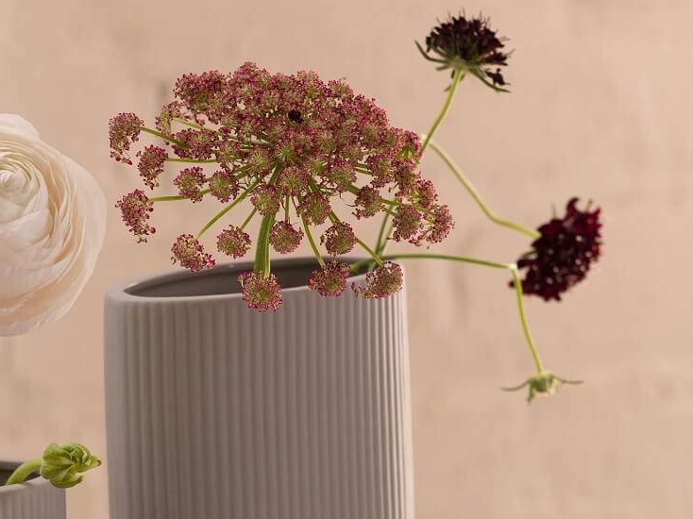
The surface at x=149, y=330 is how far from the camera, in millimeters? 1119 mm.
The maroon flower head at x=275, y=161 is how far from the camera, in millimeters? 1082 mm.
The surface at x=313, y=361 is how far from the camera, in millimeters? 1113 mm.
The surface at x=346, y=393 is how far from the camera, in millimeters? 1120 mm.
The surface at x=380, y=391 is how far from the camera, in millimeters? 1129 mm.
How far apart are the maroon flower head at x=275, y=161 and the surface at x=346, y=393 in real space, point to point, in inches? 3.5 in.
